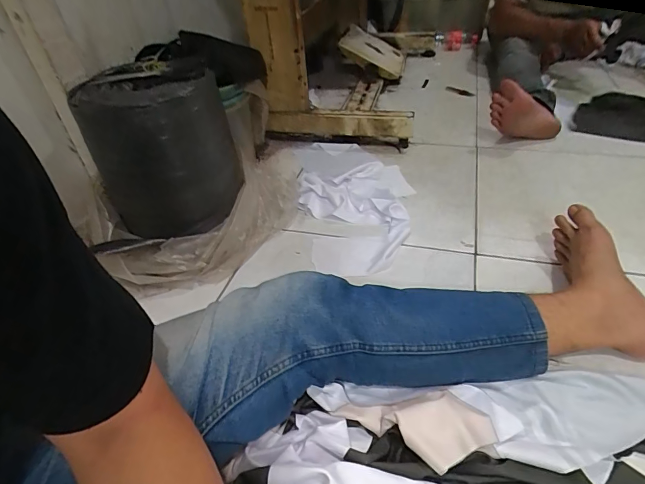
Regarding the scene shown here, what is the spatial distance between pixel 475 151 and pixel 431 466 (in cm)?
70.9

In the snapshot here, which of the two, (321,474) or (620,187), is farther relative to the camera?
(620,187)

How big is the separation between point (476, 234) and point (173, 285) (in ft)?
1.745

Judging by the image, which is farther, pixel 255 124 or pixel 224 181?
pixel 255 124

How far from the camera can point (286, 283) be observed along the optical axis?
44.6 cm

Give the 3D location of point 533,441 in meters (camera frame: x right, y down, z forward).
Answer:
(0.231, 0.219, 0.426)

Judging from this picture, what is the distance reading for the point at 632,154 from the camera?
0.829 metres

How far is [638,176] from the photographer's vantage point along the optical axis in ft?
2.424

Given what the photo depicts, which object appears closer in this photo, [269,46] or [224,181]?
[224,181]

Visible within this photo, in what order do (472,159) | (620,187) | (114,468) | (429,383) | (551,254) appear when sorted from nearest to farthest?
(114,468) → (429,383) → (551,254) → (620,187) → (472,159)

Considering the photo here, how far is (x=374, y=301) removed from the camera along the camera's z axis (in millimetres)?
443

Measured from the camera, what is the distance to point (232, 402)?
0.369m

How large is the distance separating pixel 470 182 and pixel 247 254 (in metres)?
0.479

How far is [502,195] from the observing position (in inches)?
30.46

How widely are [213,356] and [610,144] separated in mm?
958

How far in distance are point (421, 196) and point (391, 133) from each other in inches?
8.00

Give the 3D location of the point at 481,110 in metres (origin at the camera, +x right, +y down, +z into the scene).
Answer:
(0.438, -0.363, 1.071)

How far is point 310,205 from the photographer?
2.574 feet

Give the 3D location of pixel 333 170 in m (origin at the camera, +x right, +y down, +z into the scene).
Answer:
(0.025, -0.167, 0.908)

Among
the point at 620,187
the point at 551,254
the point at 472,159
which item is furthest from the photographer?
the point at 472,159

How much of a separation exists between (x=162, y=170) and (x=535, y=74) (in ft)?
3.153

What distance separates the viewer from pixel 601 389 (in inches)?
17.73

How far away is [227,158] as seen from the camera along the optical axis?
0.705m
